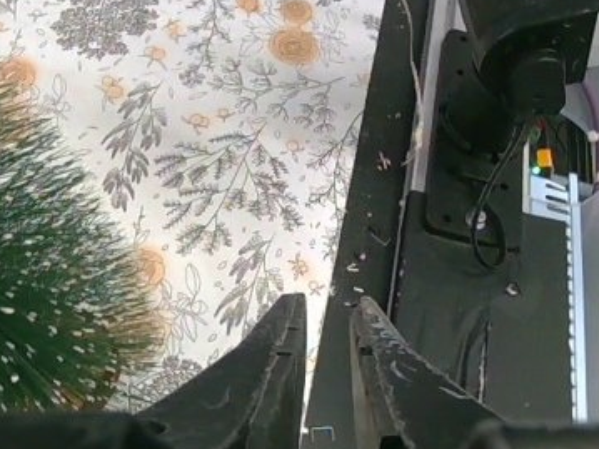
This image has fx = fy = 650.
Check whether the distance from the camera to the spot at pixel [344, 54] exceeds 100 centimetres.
No
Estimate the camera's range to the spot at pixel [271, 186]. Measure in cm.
Estimated at 44.2 centimetres.
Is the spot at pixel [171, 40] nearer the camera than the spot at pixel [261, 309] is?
No
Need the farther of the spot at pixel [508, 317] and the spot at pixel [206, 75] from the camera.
the spot at pixel [206, 75]
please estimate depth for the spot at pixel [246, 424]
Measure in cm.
Roughly 7.7 centimetres.
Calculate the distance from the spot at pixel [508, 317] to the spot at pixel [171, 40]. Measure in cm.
Straight line: 31.5 centimetres.
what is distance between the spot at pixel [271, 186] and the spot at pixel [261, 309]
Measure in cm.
I'd say 9.0 centimetres.
